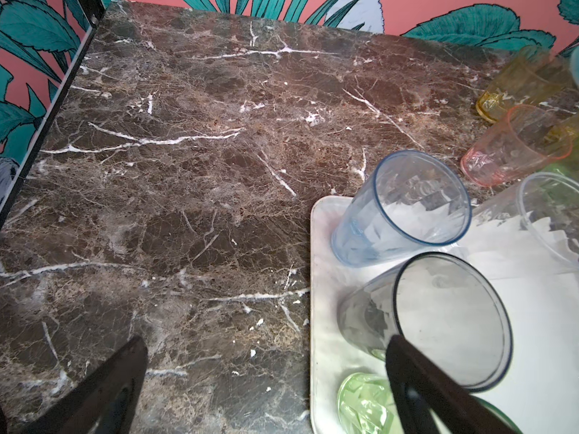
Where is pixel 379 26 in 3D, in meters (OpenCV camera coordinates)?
(0.192, -0.384, 0.539)

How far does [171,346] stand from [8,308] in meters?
0.185

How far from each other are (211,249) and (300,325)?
0.454ft

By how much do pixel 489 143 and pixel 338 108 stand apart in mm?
221

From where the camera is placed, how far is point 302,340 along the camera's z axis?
0.951ft

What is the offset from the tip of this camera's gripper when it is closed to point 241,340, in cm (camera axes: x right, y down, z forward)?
(-4.5, 8.2, 18.2)

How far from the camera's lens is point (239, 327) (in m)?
0.281

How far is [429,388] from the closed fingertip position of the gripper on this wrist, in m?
0.054

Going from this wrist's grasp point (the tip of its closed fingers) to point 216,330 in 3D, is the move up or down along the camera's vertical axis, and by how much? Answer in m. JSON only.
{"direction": "down", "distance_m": 0.073}

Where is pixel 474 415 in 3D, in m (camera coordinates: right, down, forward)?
(0.044, 0.044, 0.065)

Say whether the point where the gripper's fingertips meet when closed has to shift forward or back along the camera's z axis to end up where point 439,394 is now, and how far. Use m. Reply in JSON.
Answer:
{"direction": "back", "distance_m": 0.022}

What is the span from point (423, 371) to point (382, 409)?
0.696ft

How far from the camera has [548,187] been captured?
25.6cm

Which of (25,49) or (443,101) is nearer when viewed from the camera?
(25,49)

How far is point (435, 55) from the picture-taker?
1.756 feet

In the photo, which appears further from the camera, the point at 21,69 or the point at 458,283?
the point at 21,69

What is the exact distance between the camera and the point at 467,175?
424mm

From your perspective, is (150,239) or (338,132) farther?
(338,132)

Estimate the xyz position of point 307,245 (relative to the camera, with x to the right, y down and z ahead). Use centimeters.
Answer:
(2.2, 3.5, 33.3)

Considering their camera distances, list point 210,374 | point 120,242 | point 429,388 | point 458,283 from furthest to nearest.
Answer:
point 120,242
point 210,374
point 458,283
point 429,388

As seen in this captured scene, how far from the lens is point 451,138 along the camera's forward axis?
1.486 feet

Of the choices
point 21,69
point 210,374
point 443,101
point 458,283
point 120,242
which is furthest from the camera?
point 443,101

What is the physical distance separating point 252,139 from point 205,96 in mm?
113

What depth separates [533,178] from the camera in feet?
0.798

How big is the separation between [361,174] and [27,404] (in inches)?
18.41

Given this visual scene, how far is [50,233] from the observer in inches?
10.81

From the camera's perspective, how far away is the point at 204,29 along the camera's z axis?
1.480 feet
